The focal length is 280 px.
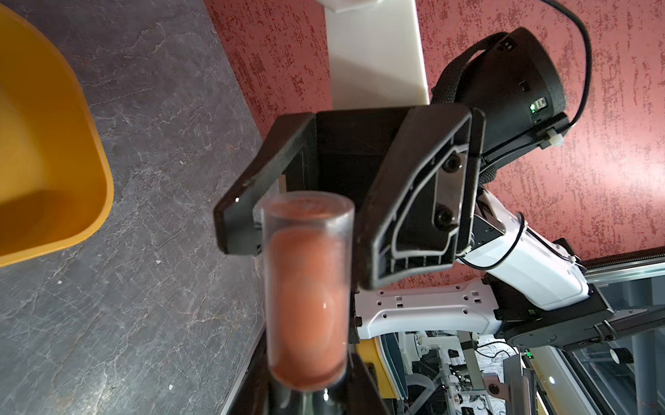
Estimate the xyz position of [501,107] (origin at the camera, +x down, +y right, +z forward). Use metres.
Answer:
(-0.059, 0.105, 0.188)

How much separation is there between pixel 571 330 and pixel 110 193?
1.684ft

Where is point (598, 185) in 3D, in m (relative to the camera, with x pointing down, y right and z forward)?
(-0.042, 0.550, 0.640)

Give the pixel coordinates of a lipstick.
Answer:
[307,291]

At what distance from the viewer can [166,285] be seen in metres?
0.309

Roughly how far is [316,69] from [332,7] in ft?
1.792

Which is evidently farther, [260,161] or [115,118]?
[115,118]

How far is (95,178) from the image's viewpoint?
0.694ft

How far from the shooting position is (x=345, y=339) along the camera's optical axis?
0.233 feet

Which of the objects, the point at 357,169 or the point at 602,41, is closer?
the point at 357,169

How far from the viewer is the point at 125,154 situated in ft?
0.991

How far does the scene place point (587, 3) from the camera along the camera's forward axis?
20.96 inches

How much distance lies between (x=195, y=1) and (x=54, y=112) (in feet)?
1.425

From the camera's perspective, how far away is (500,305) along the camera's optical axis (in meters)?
0.413

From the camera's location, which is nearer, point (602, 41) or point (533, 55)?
point (533, 55)

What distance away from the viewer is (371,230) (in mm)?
75

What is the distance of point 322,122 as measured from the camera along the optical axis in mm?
146

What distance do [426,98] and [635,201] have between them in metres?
0.764
